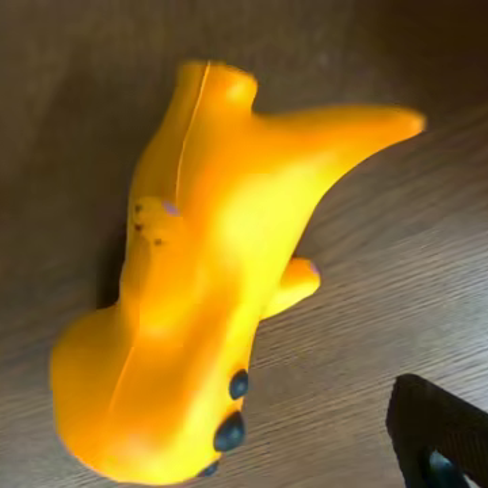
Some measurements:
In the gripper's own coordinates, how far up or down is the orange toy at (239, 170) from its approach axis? 0.036 metres up.
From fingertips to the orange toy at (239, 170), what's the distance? Approximately 0.065 metres.
